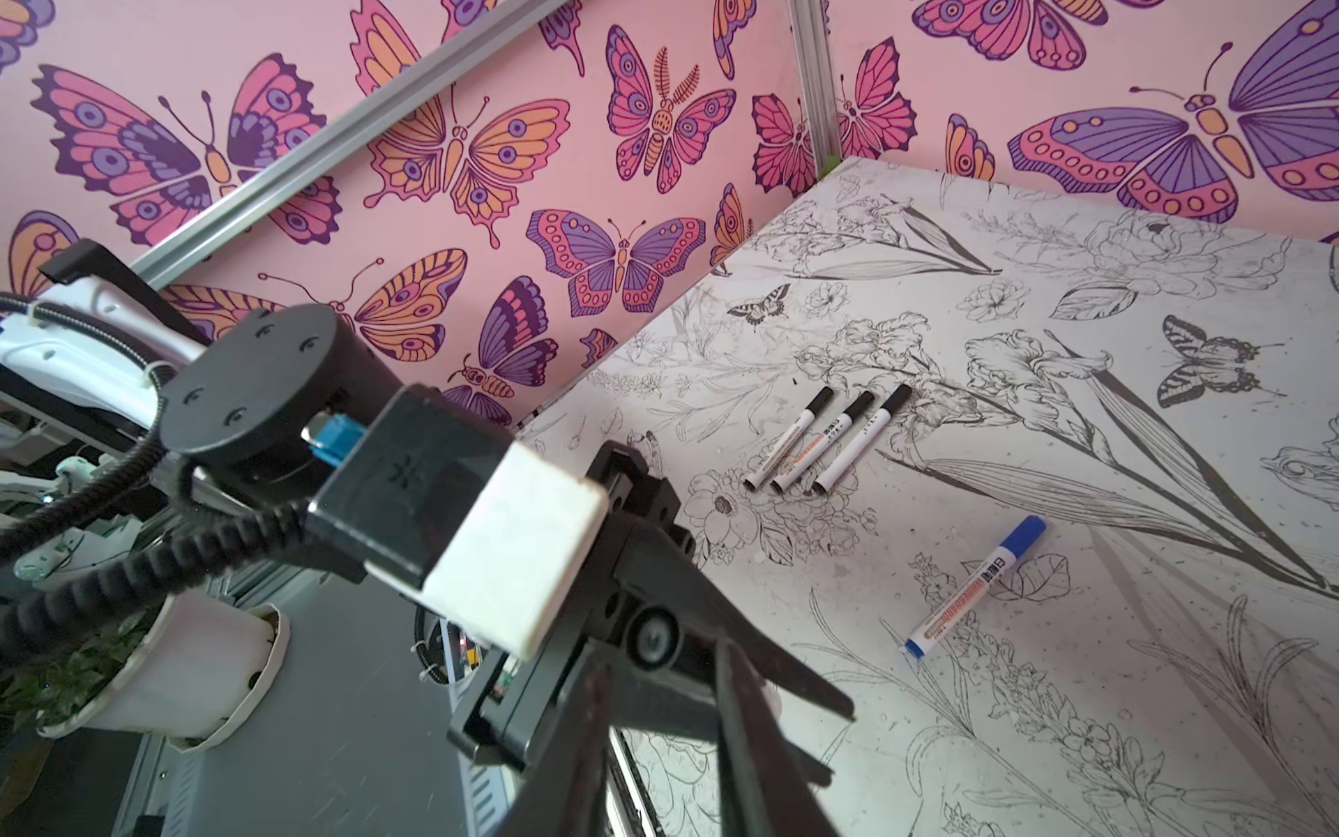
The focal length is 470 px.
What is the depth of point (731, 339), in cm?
63.0
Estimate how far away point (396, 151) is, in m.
0.549
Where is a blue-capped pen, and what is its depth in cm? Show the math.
Pixel: (974, 586)
Edges: (909, 653), (1043, 518)
Size in pixels = √((1043 − 909)² + (653 − 518)²) = 190 px
Actual size ≈ 14.0 cm
Depth = focal length × actual size / size in pixels = 470 × 14.0 / 190 = 34.6 cm
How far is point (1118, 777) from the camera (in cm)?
27.2
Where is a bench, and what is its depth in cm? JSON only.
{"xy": [1087, 725], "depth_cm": 28.9}
